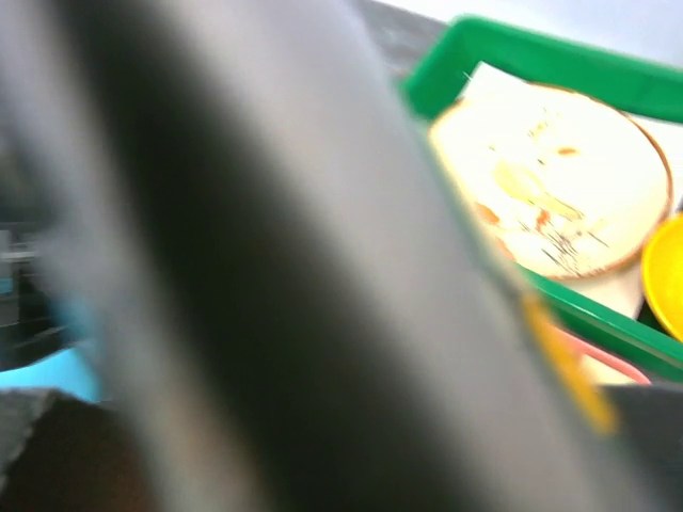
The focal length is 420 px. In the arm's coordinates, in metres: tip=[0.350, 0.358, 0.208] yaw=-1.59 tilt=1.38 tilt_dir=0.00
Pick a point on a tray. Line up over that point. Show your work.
Tray: at (636, 85)
Spot straight below the gripper: (366, 405)
Offset right in the picture ≈ 0.250 m
Offset up in the picture ≈ 0.253 m
Picture right, in the arm's axes = (cos(yaw), sin(yaw)) = (cos(-1.59), sin(-1.59)) = (-0.019, -1.000)
Picture up, in the arm's axes = (-sin(yaw), cos(yaw)) = (1.000, -0.019)
Move = offset right × picture right + offset up × picture up = 0.250 × (-0.019, -1.000) + 0.253 × (1.000, -0.019) = (0.248, -0.255) m
New position = tip + move = (0.350, 0.358) + (0.248, -0.255) = (0.598, 0.103) m
Length of the move = √(0.248² + (-0.255)²) = 0.356 m
Lined up already (within 0.02 m)? 0.356 ≥ 0.02, so no
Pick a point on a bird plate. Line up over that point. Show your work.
Bird plate: at (562, 178)
Spot straight below the gripper: (366, 405)
Offset right in the picture ≈ 0.179 m
Offset up in the picture ≈ 0.180 m
Picture right, in the arm's axes = (cos(yaw), sin(yaw)) = (cos(-1.59), sin(-1.59)) = (-0.019, -1.000)
Picture up, in the arm's axes = (-sin(yaw), cos(yaw)) = (1.000, -0.019)
Move = offset right × picture right + offset up × picture up = 0.179 × (-0.019, -1.000) + 0.180 × (1.000, -0.019) = (0.177, -0.182) m
New position = tip + move = (0.350, 0.358) + (0.177, -0.182) = (0.527, 0.176) m
Length of the move = √(0.177² + (-0.182)²) = 0.254 m
Lined up already (within 0.02 m)? 0.254 ≥ 0.02, so no
